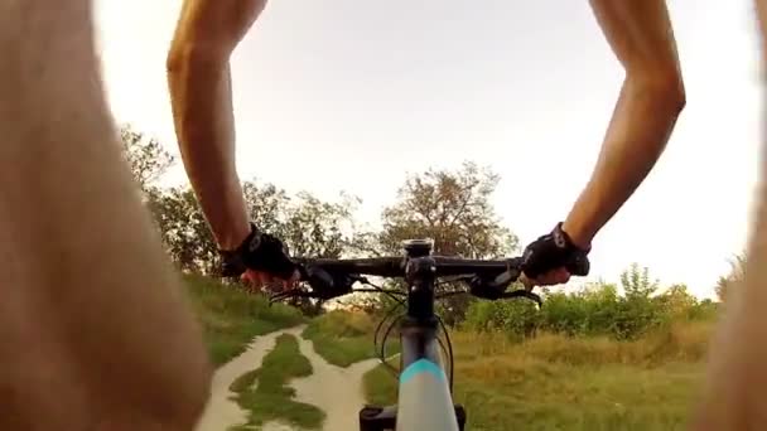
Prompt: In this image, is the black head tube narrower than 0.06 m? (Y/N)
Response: Y.

